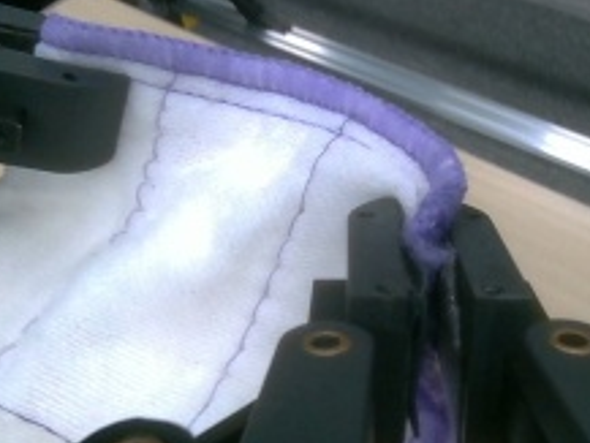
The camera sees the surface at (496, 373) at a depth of 7.4 cm.
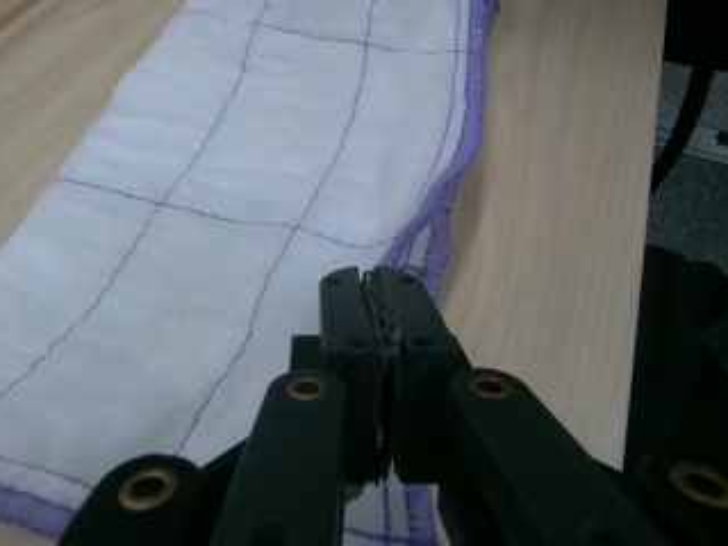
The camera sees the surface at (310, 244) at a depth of 16.1 cm.
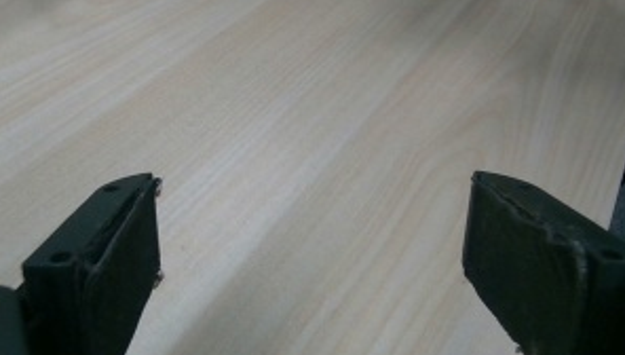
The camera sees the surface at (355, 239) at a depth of 17.0 cm.
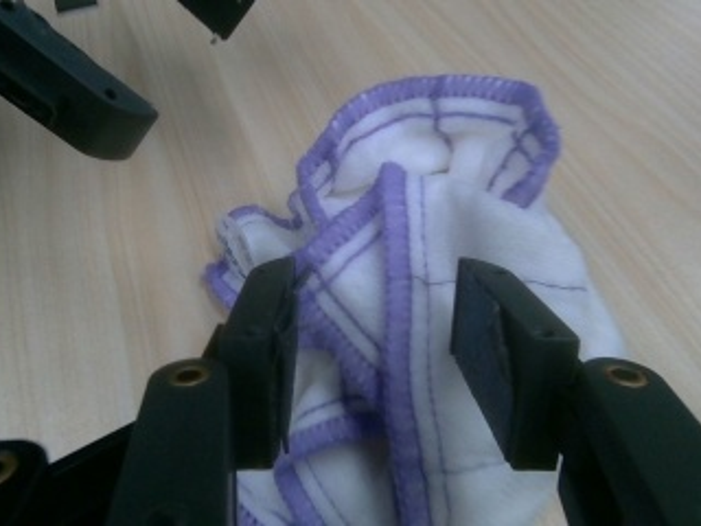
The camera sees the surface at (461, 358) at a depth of 9.5 cm.
